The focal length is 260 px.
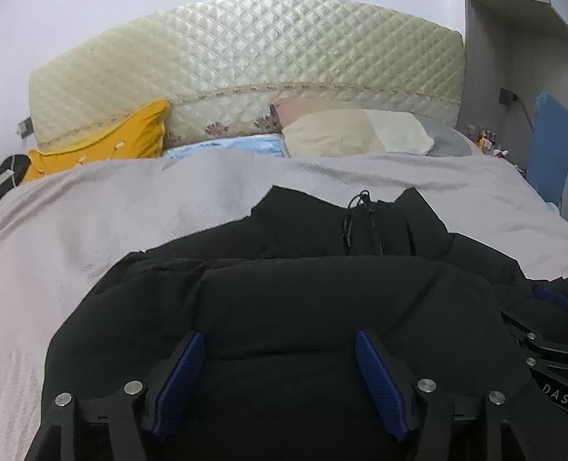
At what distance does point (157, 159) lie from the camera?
55.4 centimetres

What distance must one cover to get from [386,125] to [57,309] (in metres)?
0.793

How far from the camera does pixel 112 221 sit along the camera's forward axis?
1.239 feet

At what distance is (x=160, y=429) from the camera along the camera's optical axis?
54mm

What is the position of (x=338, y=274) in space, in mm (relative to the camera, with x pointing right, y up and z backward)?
(30, -23, -139)

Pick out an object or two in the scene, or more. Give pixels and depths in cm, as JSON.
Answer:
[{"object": "large black padded jacket", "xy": [306, 291], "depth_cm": 13.3}, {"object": "quilted cream headboard", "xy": [242, 73], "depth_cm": 74.6}, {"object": "yellow cushion", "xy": [114, 142], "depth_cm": 62.1}, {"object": "grey bedspread", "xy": [93, 231], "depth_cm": 35.9}]

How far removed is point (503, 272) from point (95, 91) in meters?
1.150

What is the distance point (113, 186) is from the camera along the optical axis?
0.472m

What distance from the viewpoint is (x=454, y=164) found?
1.717ft

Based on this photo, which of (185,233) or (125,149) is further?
(125,149)

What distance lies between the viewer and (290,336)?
11.9 cm

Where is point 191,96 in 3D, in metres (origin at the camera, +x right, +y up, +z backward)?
(-0.298, 0.454, -0.756)

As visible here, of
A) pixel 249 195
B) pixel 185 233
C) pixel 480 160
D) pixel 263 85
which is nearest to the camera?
pixel 185 233

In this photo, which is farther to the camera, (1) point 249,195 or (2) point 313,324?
(1) point 249,195

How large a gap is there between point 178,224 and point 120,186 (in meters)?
0.251

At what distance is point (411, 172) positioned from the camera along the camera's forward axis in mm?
490

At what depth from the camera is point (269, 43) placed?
0.700m

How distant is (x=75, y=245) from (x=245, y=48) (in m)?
0.746
